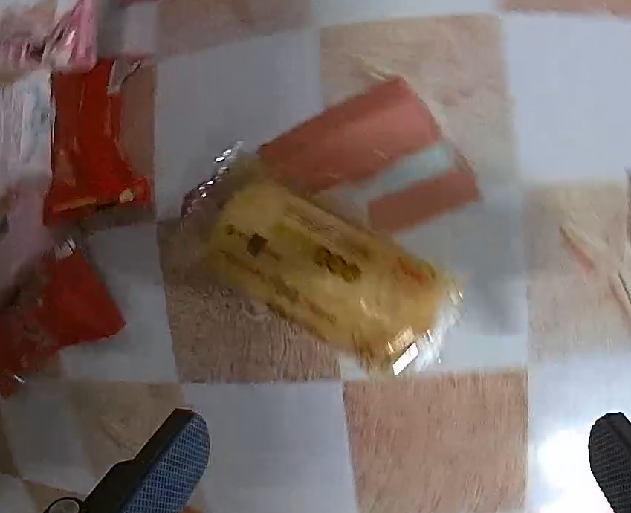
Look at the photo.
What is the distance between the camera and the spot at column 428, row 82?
about 15.8 cm

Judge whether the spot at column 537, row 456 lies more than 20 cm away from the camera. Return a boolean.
false

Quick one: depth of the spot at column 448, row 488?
about 16.5 cm

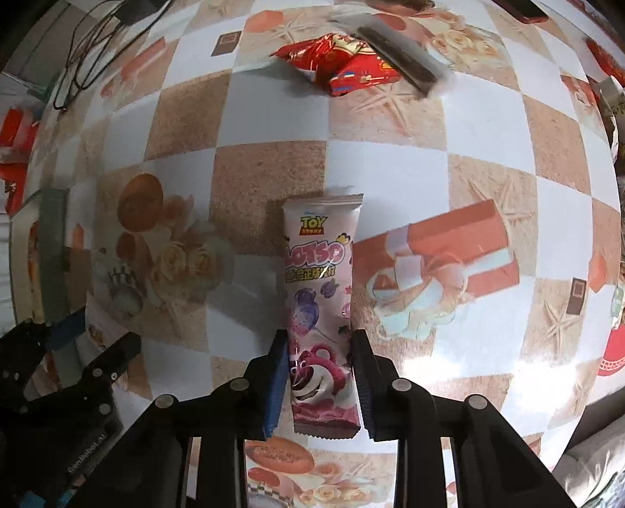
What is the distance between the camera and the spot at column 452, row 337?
about 10.1 cm

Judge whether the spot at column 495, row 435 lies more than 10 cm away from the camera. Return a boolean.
false

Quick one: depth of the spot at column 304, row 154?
about 10.8 cm

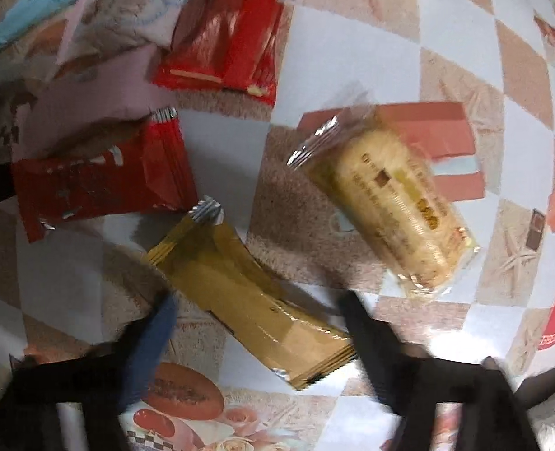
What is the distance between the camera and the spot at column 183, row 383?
about 12.1 cm

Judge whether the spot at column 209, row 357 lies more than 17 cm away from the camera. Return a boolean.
false

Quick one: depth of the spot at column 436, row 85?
about 10.6 cm

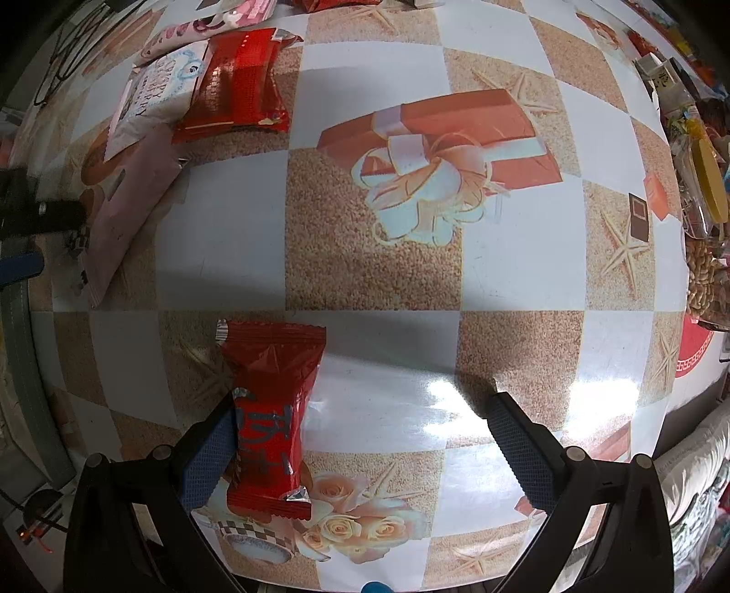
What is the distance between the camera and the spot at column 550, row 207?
about 10.1 cm

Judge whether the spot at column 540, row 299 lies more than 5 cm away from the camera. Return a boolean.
true

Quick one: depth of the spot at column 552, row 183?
about 10.0 cm

